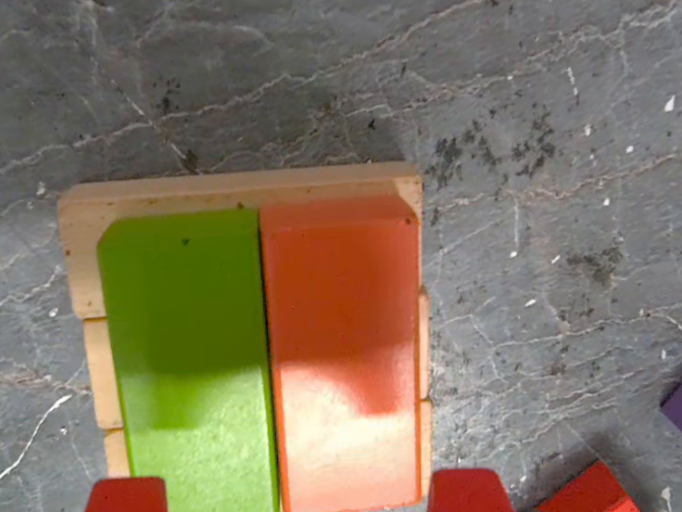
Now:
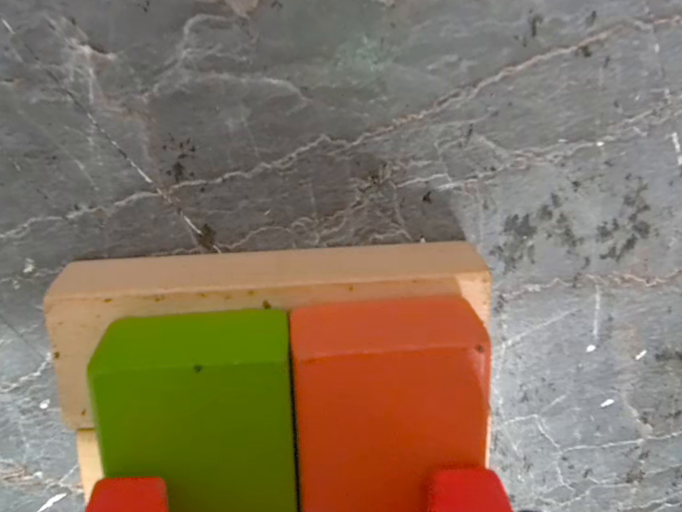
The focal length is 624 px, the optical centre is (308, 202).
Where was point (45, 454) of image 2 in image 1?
[54, 359]
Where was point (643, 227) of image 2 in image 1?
[549, 148]
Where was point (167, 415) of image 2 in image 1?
[160, 282]
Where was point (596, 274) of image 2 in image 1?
[514, 188]
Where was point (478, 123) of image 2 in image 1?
[410, 62]
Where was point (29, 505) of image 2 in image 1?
[39, 406]
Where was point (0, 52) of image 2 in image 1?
[19, 6]
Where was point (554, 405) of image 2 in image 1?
[486, 306]
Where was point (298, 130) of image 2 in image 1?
[264, 68]
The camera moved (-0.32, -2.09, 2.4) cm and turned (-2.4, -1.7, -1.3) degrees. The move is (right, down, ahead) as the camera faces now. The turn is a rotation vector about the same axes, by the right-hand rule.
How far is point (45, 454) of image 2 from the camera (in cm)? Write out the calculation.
Same point in image 1: (54, 359)
Lens distortion: small, but non-square pixels can throw off triangulation
Estimated depth ≈ 12.8 cm
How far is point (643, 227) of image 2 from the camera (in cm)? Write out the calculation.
Same point in image 1: (549, 148)
Lens distortion: small
Corrected for the turn = (549, 148) rotated by (2.4, 1.7, 1.3) degrees = (573, 127)
Shift in y = 127 − 227 = -100 px
Pixels from centre = 127 − 202 = -75 px
Depth = (focal length × move down − pixels from centre × move ahead) / shift = (624 × (-2.09) − (-75) × 2.4) / (-100) = (-1304.16 − (-180)) / (-100) = -1124.16 / (-100) = 11.2 cm
